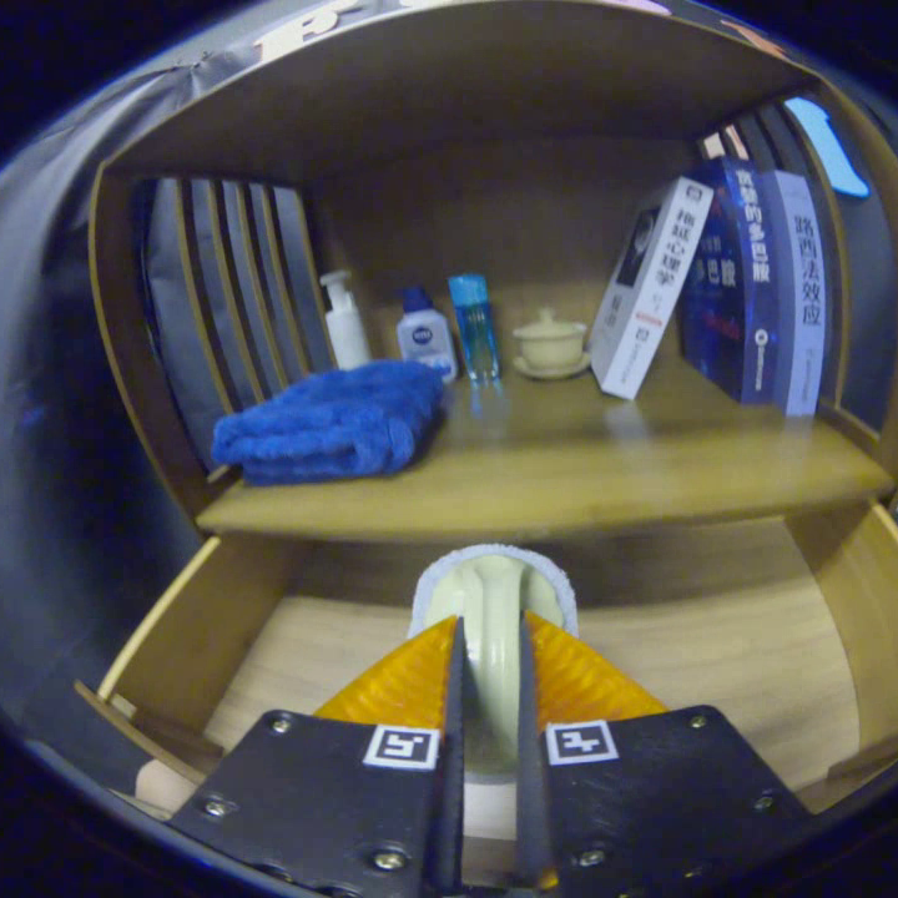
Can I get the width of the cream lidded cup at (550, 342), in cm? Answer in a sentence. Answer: The true width of the cream lidded cup at (550, 342) is 7.4 cm.
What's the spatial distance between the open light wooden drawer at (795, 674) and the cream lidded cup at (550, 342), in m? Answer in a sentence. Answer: Measured in 3D, the distance from the open light wooden drawer at (795, 674) to the cream lidded cup at (550, 342) is 0.409 m.
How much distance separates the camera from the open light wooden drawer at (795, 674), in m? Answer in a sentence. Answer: Relative to the camera, the open light wooden drawer at (795, 674) sits at a depth of 0.193 m.
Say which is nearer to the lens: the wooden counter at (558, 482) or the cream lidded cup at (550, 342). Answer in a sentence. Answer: From the camera's viewpoint, the closer of the wooden counter at (558, 482) and the cream lidded cup at (550, 342) is the wooden counter.
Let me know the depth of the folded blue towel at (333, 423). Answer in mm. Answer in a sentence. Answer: The folded blue towel at (333, 423) sits 278 mm from the camera.
